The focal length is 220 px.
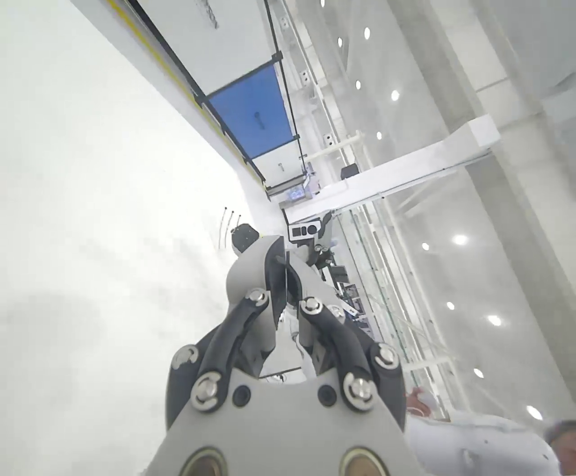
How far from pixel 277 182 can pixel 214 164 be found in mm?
3805

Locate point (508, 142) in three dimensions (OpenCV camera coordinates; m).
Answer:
(2.347, -1.121, 2.019)

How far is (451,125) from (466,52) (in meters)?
0.788

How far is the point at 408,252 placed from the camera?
14.777 ft

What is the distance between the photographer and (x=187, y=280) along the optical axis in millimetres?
330

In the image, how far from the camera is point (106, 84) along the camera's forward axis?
28.9 cm

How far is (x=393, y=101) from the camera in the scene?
3.502 m

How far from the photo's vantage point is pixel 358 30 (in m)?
3.748

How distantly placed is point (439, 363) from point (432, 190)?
346.2cm

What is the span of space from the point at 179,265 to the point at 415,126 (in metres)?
4.231

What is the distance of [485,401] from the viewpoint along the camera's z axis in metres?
3.311

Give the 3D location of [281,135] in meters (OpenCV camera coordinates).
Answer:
(-0.003, -1.663, 2.948)

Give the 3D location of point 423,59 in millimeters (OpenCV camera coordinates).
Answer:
(1972, -2668, 2755)

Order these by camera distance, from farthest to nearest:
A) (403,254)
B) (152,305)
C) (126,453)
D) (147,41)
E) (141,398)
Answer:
(403,254) → (147,41) → (152,305) → (141,398) → (126,453)

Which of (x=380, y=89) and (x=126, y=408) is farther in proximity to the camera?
(x=380, y=89)

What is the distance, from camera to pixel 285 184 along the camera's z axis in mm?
4278

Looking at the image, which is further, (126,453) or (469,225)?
(469,225)

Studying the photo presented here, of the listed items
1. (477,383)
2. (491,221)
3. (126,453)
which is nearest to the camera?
(126,453)

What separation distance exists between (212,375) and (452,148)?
324.3 cm

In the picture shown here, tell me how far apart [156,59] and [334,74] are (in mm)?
4737

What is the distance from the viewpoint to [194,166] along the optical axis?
48.2 cm

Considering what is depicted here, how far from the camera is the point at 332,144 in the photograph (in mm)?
4851
